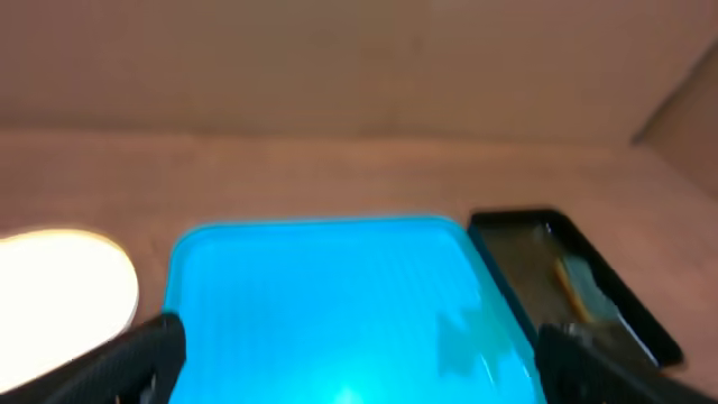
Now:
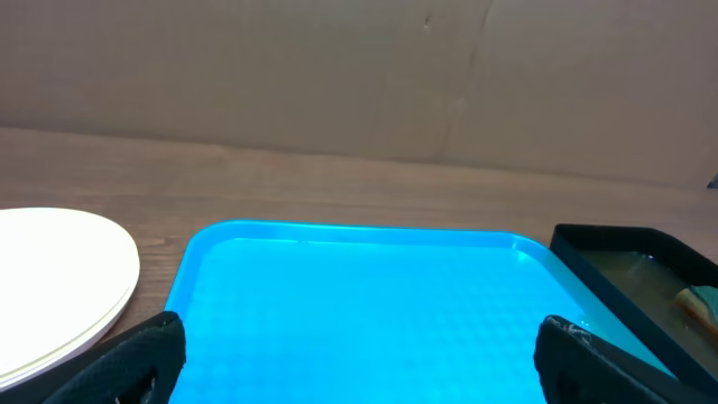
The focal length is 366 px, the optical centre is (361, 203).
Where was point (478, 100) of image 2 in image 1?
[424, 79]
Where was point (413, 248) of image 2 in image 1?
[355, 236]
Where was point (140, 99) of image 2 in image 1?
[103, 96]
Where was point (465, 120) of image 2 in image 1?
[412, 97]
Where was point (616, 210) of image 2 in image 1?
[538, 177]
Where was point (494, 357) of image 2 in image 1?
[403, 329]
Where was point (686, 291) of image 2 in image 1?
[558, 260]
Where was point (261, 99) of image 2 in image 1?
[220, 90]
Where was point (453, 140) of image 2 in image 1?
[402, 114]
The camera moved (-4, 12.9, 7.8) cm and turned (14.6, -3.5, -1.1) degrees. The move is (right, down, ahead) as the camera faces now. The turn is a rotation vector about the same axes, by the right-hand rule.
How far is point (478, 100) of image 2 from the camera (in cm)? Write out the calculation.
Match in image 1: (424, 79)
Lens distortion: small
Without the rotation = (424, 79) rotated by (-14.6, 3.5, 1.1) degrees = (445, 177)
Disparity in y = 177 − 100 = 77 px
Pixels from centre = 177 − 203 = -26 px
Depth = (focal length × move down − pixels from centre × move ahead) / disparity = (366 × 12.9 − (-26) × 7.8) / 77 = (4721.4 − (-202.8)) / 77 = 4924.2 / 77 = 64.0 cm
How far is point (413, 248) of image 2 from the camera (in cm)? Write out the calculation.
Match in image 1: (355, 236)
Lens distortion: small
Without the rotation = (355, 236) rotated by (-14.6, 3.5, 1.1) degrees = (376, 335)
Disparity in y = 335 − 248 = 87 px
Pixels from centre = 335 − 203 = 132 px
Depth = (focal length × move down − pixels from centre × move ahead) / disparity = (366 × 12.9 − 132 × 7.8) / 87 = (4721.4 − 1029.6) / 87 = 3691.8 / 87 = 42.4 cm
